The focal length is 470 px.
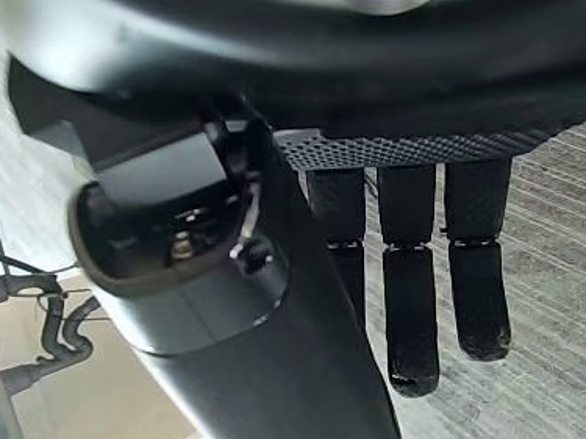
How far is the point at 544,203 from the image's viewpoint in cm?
62.2

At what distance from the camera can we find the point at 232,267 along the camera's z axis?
0.207 ft

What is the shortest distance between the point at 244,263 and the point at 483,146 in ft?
0.240

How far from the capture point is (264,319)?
0.068m

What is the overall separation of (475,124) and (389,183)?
7.0 centimetres

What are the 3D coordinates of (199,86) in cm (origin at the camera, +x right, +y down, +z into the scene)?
(-1.1, -1.6, 6.2)

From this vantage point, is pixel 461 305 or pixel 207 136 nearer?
pixel 207 136

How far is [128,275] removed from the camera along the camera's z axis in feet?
0.214

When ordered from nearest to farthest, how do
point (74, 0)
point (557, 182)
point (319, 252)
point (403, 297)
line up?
point (74, 0) < point (319, 252) < point (403, 297) < point (557, 182)

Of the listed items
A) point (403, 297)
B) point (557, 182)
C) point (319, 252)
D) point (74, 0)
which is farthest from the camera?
point (557, 182)

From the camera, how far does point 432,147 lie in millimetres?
113

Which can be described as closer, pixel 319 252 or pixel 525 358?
pixel 319 252

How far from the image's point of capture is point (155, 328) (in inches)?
2.61

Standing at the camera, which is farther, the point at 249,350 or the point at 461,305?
the point at 461,305

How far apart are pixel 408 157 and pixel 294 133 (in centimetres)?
5.2

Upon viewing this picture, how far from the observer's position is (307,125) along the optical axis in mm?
69

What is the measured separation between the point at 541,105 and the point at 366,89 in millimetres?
25

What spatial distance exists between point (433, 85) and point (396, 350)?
0.098 m

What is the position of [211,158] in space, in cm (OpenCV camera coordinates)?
(-1.0, -0.8, 6.4)

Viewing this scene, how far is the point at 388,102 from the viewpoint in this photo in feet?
0.215

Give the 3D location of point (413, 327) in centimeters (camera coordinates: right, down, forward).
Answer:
(3.8, 3.4, 14.1)

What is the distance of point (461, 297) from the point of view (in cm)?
14.7
